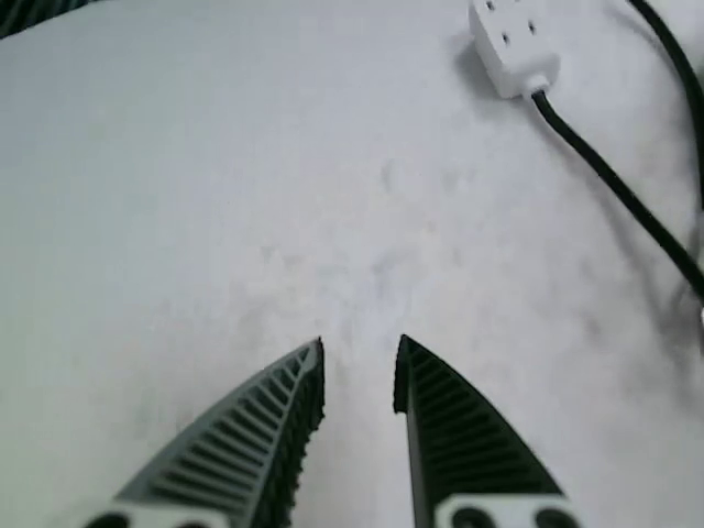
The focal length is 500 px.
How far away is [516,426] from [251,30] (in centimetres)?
22.2

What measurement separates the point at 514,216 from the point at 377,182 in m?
0.05

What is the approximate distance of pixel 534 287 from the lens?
0.17 meters

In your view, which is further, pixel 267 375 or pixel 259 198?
pixel 259 198

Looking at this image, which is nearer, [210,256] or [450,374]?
[450,374]

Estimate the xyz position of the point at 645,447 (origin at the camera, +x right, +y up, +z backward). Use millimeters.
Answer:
(84, -52, -139)

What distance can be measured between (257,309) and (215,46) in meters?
0.15

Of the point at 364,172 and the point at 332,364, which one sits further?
the point at 364,172

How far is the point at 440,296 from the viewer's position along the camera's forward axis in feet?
0.57

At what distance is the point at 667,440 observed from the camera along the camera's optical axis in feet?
0.45

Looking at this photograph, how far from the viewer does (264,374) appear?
0.365 feet

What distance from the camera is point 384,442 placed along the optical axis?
0.16 metres

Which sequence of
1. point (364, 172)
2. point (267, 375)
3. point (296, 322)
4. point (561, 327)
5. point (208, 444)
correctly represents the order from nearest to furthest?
point (208, 444), point (267, 375), point (561, 327), point (296, 322), point (364, 172)

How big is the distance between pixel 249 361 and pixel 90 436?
0.217 ft

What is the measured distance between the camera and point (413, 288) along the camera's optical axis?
0.18 meters

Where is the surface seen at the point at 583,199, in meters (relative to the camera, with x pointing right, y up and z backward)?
(0.084, 0.020, -0.173)

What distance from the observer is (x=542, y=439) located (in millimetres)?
146

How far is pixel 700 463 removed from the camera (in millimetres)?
134

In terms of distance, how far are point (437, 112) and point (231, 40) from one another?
0.12 metres

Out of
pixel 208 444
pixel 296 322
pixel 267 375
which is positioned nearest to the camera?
pixel 208 444

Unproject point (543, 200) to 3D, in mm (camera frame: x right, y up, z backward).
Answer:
(72, 20, -177)

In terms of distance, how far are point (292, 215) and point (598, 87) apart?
12.7 cm

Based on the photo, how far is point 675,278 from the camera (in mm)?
155
